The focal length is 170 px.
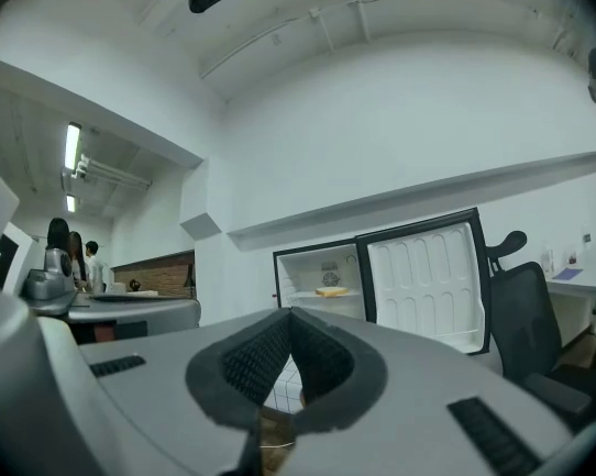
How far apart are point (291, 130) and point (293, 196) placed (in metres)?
0.527

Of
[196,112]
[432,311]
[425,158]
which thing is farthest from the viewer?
[196,112]

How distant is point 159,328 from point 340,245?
61.1 centimetres

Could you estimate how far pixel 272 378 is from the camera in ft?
0.270

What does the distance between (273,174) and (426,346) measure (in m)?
1.167

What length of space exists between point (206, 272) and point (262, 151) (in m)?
1.063

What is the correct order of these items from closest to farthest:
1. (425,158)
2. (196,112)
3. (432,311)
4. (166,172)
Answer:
(432,311) → (425,158) → (196,112) → (166,172)

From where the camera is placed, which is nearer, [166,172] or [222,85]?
[222,85]

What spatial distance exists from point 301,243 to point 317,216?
211 millimetres

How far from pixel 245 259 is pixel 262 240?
22.3cm

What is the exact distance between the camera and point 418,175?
0.733 metres

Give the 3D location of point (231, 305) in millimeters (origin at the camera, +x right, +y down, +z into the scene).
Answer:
(-497, 510, 1156)

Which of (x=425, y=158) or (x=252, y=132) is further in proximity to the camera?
(x=252, y=132)

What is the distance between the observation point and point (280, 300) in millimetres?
737

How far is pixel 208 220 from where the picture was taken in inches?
45.04

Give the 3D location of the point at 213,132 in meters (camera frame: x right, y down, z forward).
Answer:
(-0.808, -1.014, 1.315)

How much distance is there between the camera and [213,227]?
1183mm

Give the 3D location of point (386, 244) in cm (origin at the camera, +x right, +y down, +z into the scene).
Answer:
(28.9, 2.3, 50.9)

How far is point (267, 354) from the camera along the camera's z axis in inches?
3.17

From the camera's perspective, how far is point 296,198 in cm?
100.1

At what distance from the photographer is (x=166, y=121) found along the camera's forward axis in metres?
0.874

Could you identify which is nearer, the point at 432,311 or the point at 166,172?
the point at 432,311

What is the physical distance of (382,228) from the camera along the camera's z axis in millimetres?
914
